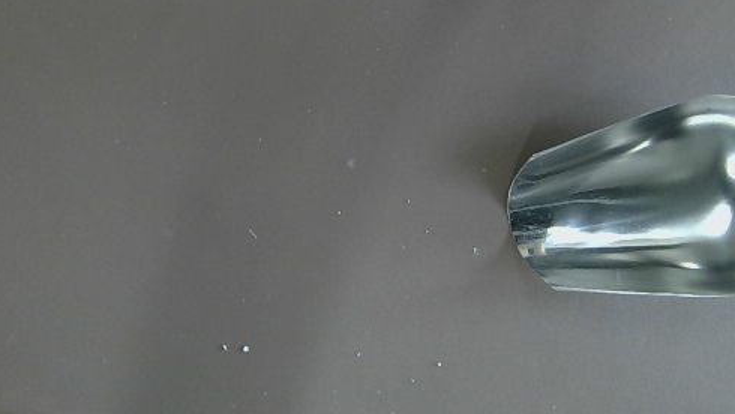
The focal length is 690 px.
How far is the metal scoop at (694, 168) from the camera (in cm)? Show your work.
Real size ≈ 9.8 cm
Endpoints: (694, 99), (694, 294)
Apparent size = 294 - 99 = 195 px
Distance = focal length · real size / apparent size = 690 · 9.8 / 195 = 34.7 cm
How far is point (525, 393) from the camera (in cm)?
36.8
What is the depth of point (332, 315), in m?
0.367
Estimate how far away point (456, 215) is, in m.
0.370
